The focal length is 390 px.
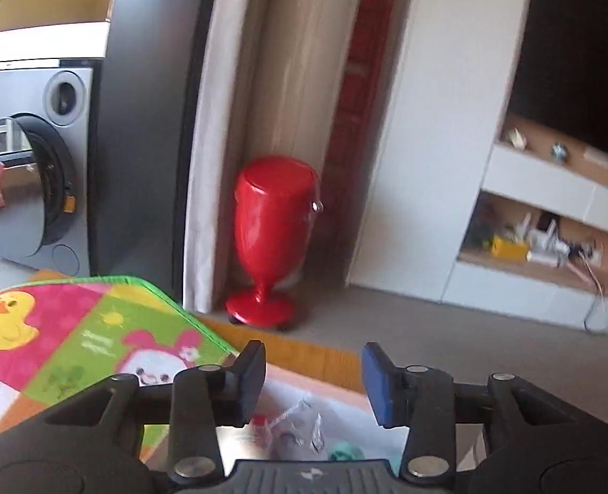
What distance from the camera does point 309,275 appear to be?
1.812 m

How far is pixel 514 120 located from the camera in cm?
150.3

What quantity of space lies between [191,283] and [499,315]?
56.69 inches

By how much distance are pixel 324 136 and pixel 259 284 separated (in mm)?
606

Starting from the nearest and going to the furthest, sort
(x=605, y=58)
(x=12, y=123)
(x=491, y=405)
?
(x=491, y=405) → (x=12, y=123) → (x=605, y=58)

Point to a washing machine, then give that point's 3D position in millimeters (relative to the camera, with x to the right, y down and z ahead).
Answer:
[35,173], at (-904, -251, 1093)

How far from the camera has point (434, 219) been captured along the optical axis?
161.7 cm

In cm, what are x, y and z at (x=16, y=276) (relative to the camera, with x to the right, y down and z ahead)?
(-120.0, 11.5, 132.8)

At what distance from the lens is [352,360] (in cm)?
49.7

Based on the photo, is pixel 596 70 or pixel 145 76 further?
pixel 596 70

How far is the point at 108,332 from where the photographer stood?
1.426 feet

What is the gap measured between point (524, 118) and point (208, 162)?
4.420 ft

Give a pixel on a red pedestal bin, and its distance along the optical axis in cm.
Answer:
[271, 227], 118.0 cm

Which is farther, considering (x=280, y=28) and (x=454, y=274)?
(x=454, y=274)

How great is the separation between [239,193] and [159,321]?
760 millimetres

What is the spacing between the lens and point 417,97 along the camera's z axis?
1.440 m

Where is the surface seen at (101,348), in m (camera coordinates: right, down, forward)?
(-0.238, 0.118, 0.410)

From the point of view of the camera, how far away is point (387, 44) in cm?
158.4

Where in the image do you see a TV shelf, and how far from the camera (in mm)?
(587, 196), 1493 mm

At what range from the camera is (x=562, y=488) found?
0.042m
